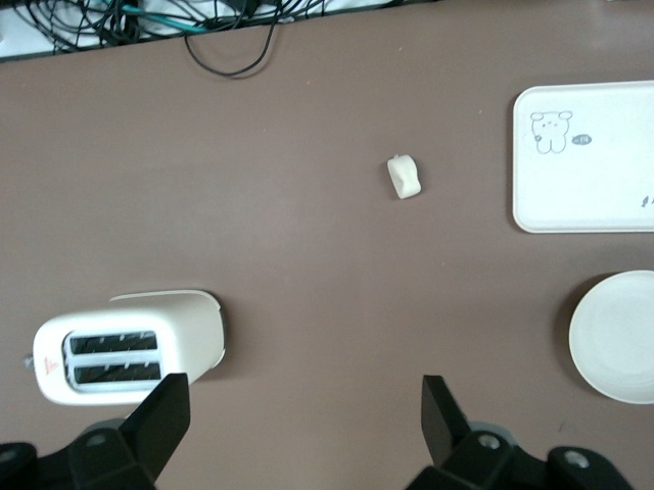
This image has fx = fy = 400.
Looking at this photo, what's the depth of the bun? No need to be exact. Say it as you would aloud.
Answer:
Sixty-one centimetres.
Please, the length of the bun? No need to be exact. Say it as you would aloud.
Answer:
Seven centimetres.
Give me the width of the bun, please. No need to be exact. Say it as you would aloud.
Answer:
Four centimetres.
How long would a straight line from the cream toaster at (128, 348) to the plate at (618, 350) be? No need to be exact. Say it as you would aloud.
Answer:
Seventy-three centimetres.
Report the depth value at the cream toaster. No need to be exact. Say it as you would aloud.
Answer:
Fifty-six centimetres.
